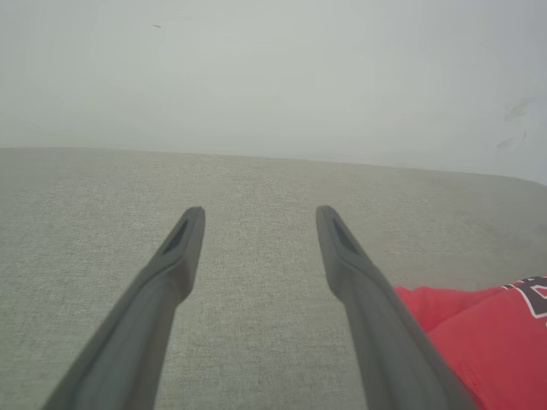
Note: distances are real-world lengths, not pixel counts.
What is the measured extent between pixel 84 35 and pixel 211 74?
22.1 centimetres

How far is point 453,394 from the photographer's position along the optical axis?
49mm

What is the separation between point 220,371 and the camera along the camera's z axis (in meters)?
0.178

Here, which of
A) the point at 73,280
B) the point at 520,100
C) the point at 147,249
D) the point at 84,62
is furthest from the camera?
the point at 520,100

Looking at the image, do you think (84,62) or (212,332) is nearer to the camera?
(212,332)

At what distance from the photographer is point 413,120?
0.657 m

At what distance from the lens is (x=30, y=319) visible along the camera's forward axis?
0.603ft

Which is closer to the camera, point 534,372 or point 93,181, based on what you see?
point 534,372

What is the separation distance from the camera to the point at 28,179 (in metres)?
0.317

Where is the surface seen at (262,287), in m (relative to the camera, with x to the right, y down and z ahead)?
(-0.009, 0.066, 0.233)

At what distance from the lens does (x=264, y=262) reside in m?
0.255

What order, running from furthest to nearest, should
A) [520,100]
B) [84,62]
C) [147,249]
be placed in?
1. [520,100]
2. [84,62]
3. [147,249]

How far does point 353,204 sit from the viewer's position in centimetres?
36.0

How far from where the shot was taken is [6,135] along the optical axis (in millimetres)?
534

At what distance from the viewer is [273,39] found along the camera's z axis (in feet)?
1.677

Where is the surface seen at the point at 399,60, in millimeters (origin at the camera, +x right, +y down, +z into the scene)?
(260, -300, 569)

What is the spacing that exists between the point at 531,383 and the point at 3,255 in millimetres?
406

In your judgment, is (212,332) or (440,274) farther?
(440,274)

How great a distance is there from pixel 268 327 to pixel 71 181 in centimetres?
28.3

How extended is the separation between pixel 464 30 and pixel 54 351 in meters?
0.792

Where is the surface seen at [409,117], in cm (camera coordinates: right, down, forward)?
(31.7, -20.5, 65.0)

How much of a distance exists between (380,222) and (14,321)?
337 mm

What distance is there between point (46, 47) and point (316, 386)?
0.635 meters
